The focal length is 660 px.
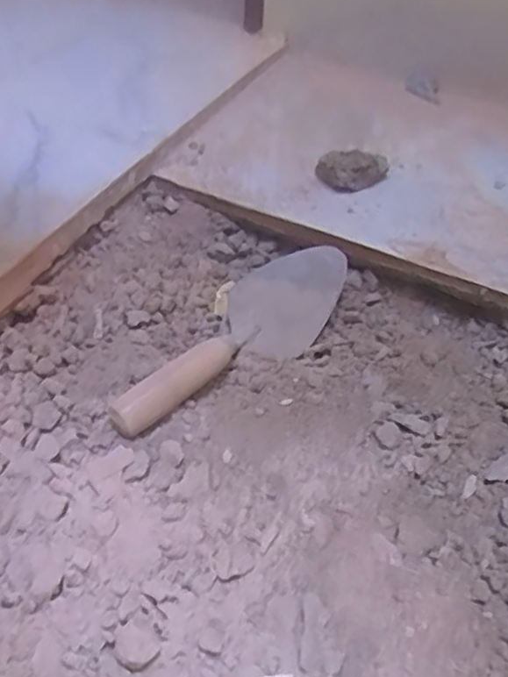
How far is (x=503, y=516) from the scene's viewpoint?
0.53 m

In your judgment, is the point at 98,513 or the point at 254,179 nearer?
the point at 98,513

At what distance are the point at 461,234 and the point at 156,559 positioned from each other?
17.15 inches

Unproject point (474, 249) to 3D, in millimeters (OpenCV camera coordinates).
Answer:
(219, -89, 669)

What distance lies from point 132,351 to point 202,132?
35.3cm

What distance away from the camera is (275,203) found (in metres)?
0.72

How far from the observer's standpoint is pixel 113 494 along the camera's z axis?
502 millimetres

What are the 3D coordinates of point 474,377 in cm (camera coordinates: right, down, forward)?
(20.4, 3.6, 62.1)

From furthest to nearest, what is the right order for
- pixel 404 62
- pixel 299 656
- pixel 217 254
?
1. pixel 404 62
2. pixel 217 254
3. pixel 299 656

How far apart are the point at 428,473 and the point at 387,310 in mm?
191

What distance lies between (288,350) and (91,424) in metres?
0.20

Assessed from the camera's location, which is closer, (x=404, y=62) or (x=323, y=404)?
(x=323, y=404)

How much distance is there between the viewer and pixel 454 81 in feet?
2.74

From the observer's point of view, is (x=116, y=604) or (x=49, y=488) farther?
(x=49, y=488)

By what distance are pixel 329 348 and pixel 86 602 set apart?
317mm

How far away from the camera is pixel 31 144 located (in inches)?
28.78

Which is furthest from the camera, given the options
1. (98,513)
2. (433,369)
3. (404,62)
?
(404,62)

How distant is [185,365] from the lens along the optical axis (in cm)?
54.6

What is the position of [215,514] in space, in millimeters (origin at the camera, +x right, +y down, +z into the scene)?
(-29, 133, 500)

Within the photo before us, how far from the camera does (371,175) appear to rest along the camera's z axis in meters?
0.73

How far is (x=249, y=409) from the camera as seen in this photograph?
0.57m

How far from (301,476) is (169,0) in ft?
3.31

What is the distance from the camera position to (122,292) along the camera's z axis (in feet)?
2.16
